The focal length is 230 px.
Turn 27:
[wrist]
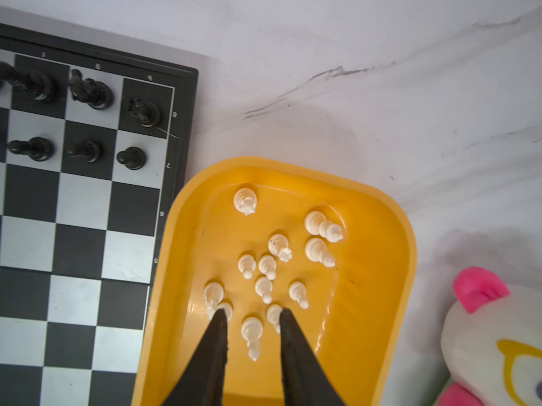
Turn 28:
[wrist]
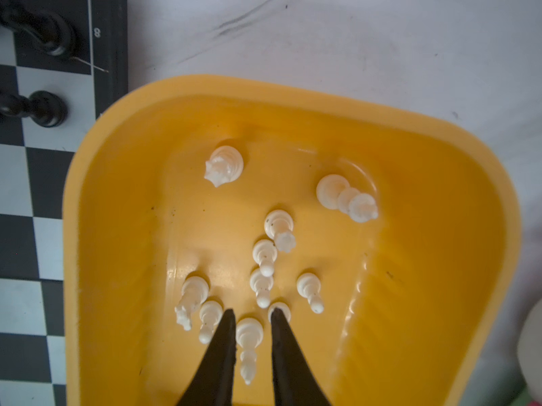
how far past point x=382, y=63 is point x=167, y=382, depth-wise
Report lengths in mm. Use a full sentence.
The extra depth of point x=167, y=382 over point x=382, y=63 is 39 millimeters.
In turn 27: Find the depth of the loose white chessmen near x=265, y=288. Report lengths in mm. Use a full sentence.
The loose white chessmen near x=265, y=288 appears at a camera distance of 202 millimeters.
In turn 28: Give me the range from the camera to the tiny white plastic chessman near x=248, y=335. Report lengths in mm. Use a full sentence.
The tiny white plastic chessman near x=248, y=335 lies at roughly 155 millimeters from the camera.
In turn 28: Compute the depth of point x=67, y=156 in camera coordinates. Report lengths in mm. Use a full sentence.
The range from the camera to point x=67, y=156 is 108 millimeters.
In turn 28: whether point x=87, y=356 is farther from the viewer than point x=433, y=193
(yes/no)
No
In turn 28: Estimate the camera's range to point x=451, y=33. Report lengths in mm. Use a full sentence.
Seen from the camera, point x=451, y=33 lies at a depth of 131 millimeters.
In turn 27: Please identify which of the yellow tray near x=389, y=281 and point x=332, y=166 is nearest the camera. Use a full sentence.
For the yellow tray near x=389, y=281 versus point x=332, y=166, closer to the camera is the yellow tray near x=389, y=281.
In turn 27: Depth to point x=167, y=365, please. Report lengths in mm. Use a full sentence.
The estimated depth of point x=167, y=365 from the camera is 197 millimeters.
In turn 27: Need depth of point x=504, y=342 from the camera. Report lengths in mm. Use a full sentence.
Relative to the camera, point x=504, y=342 sits at a depth of 192 millimeters.
